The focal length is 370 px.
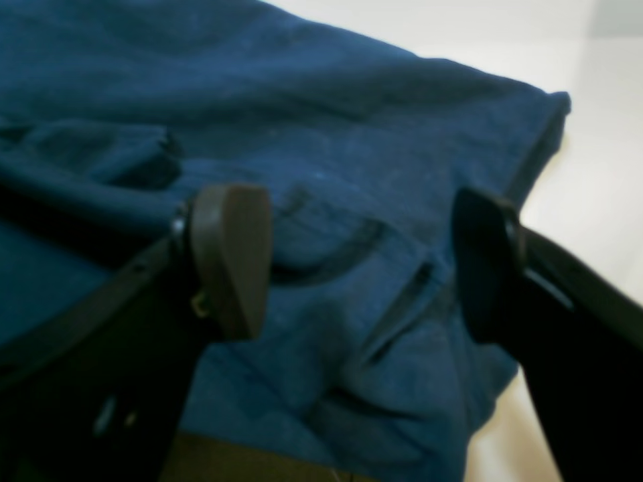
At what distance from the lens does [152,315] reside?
0.07m

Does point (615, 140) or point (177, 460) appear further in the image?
point (615, 140)

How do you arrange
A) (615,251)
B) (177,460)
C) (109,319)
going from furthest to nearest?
(615,251)
(177,460)
(109,319)

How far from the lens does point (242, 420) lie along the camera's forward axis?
17.5 cm

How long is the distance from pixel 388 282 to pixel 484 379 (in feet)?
0.25

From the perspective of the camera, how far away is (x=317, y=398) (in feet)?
0.59

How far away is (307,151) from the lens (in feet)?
0.61

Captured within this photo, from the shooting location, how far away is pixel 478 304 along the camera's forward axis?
3.52 inches

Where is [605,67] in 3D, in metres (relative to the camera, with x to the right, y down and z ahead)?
(0.183, -0.112, 0.217)

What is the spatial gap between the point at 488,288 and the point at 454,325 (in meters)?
0.12

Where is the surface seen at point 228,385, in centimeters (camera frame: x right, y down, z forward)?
(-4.2, 6.7, 17.5)

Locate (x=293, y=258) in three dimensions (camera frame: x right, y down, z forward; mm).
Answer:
(-13, 9, 179)

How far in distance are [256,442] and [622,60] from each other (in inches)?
12.36

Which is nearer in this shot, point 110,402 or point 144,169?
point 110,402

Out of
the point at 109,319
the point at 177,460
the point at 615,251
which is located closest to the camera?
the point at 109,319

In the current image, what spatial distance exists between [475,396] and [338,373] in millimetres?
77

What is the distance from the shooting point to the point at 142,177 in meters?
0.17

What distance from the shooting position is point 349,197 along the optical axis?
184 mm

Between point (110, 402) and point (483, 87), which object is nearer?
point (110, 402)

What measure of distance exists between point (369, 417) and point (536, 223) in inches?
5.65

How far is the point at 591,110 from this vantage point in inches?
8.39

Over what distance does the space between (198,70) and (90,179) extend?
7.0 centimetres

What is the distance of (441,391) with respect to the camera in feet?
0.59
